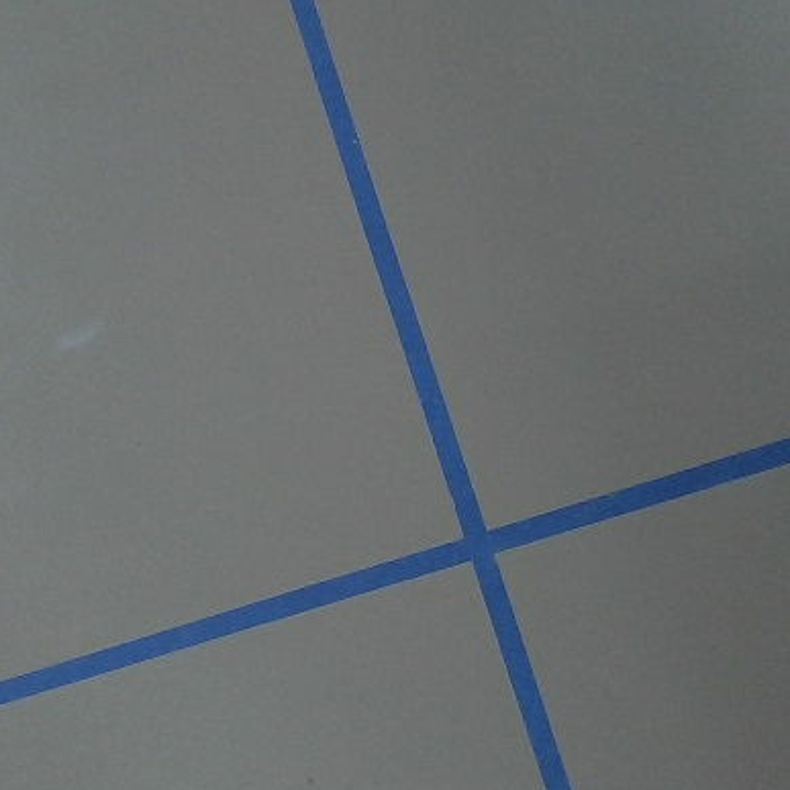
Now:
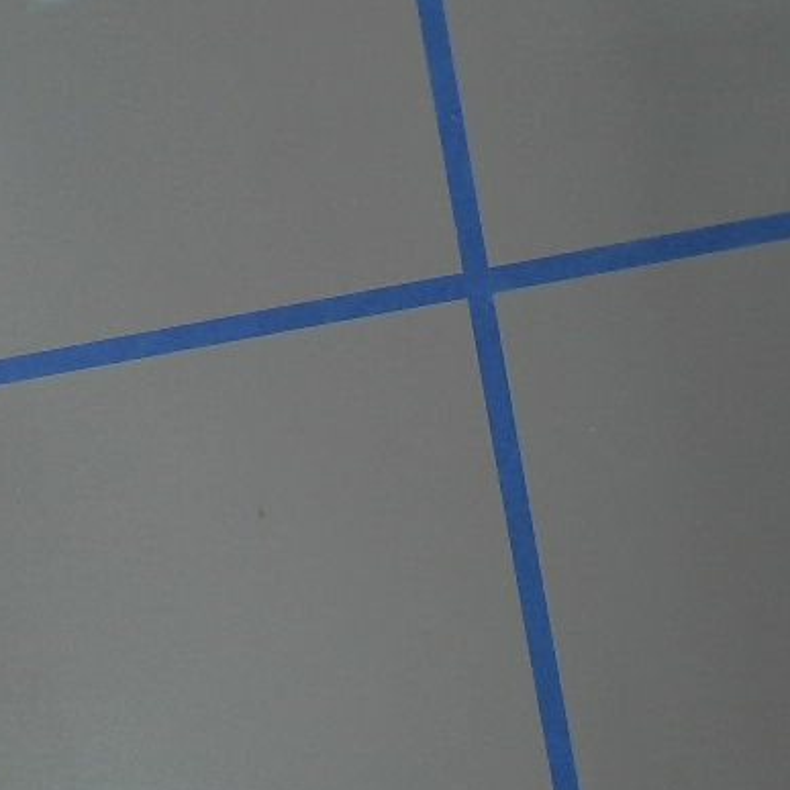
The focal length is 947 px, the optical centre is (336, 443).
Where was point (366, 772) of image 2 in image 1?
out of view
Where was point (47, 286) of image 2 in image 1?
[94, 593]
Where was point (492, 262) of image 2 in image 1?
[490, 525]
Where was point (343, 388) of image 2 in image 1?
[370, 656]
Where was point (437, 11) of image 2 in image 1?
[408, 311]
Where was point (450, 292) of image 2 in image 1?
[455, 557]
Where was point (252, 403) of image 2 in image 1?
[288, 678]
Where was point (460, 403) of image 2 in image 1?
[478, 658]
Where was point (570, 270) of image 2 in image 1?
[561, 525]
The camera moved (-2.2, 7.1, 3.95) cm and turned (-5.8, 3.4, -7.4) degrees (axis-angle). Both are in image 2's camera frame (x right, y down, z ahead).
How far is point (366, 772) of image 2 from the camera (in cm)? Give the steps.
Same point in image 1: out of view, so can't triangulate
Estimated depth ≈ 38.1 cm
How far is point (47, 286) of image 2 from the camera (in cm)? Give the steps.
Same point in image 1: (94, 593)
Lens distortion: small
With the camera's turn undone = (94, 593) rotated by (5.8, -3.4, 7.4) degrees = (24, 462)
Parallax in y = 462 − 286 = 176 px
Pixels from centre = 462 − 443 = 19 px
Depth = (focal length × move down − pixels from centre × move ahead) ÷ parallax = (947 × 7.1 − 19 × 3.95) ÷ 176 = (6723.7 − 75.05) ÷ 176 = 6648.65 ÷ 176 = 37.8 cm
